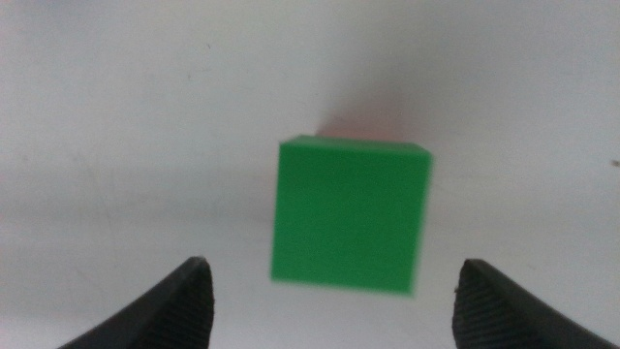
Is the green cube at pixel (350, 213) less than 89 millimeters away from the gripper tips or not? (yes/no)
Yes.

